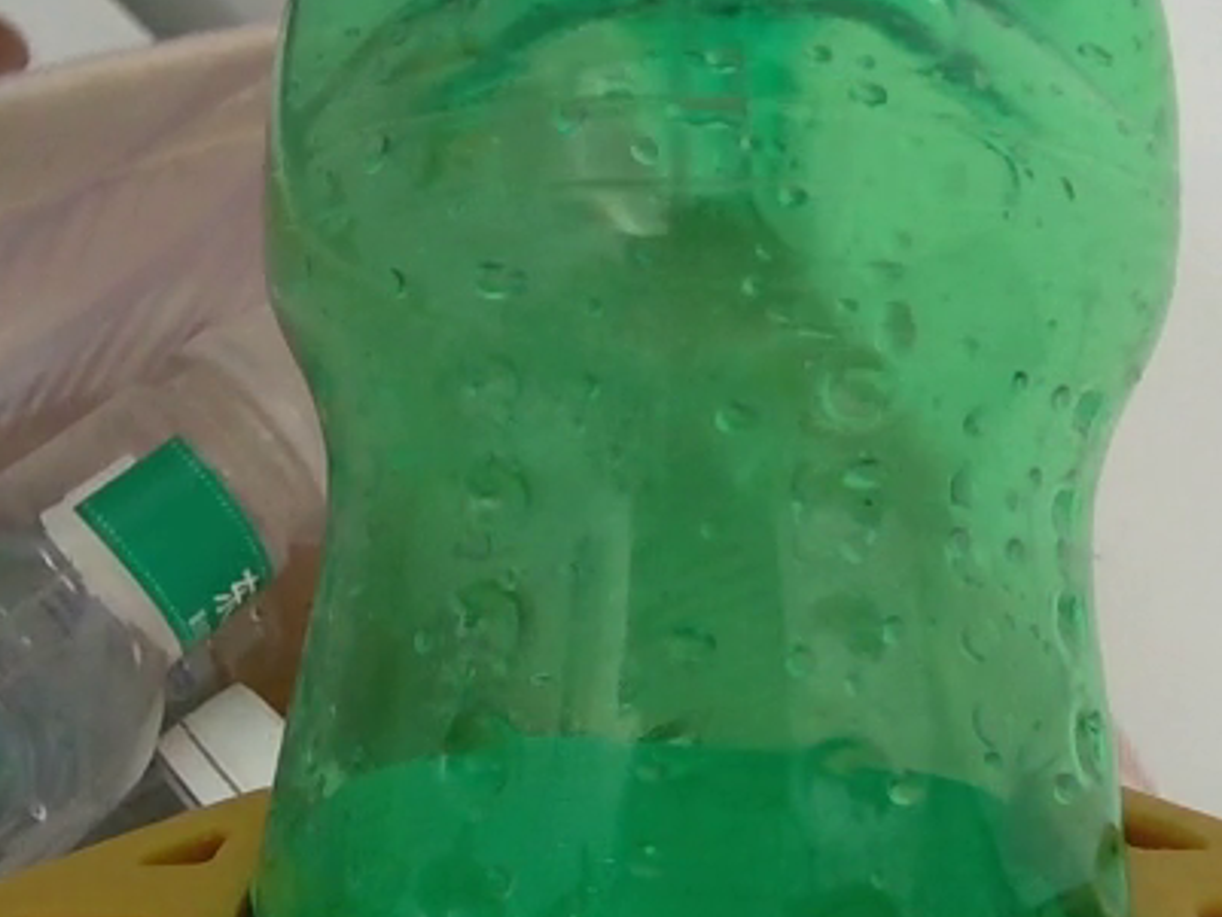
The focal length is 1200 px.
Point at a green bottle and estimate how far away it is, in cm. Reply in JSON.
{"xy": [726, 184], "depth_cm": 6.3}
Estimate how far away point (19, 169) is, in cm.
13.4
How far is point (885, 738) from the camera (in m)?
0.06
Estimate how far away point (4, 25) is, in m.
0.35
